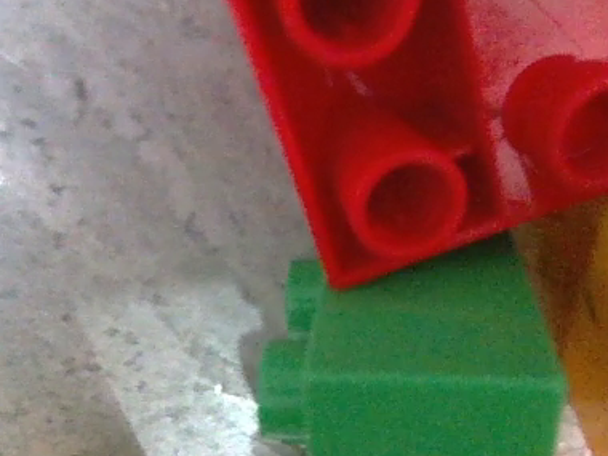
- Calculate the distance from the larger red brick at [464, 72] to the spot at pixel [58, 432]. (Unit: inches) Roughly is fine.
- 3 inches
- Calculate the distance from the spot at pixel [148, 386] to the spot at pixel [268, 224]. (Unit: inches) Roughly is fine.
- 1 inch
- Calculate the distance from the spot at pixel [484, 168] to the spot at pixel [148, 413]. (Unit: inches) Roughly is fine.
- 2 inches
